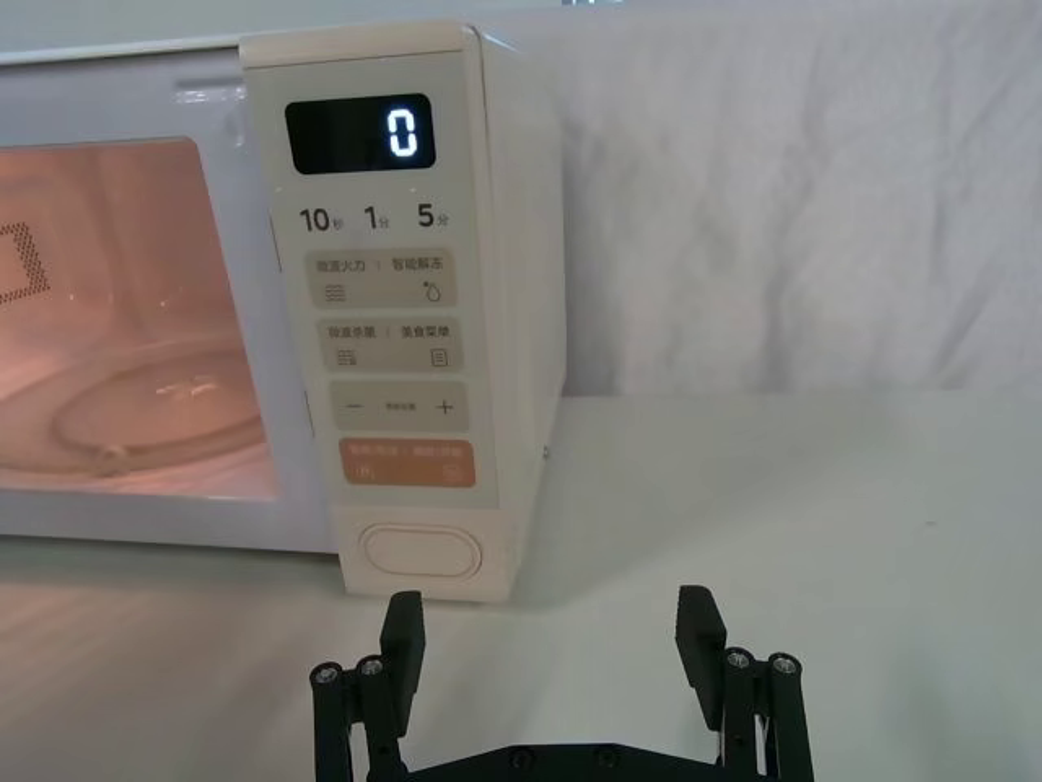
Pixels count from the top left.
What size is the button along its longest edge?
a) 5.6 cm
b) 3.5 cm

a) 5.6 cm

I'd like to know the width of the display.
a) 2.3 cm
b) 4.4 cm

a) 2.3 cm

Work out how long the display is.
a) 5.1 cm
b) 3.5 cm

a) 5.1 cm

What's the camera's distance to the button?
a) 28.8 cm
b) 55.4 cm

a) 28.8 cm

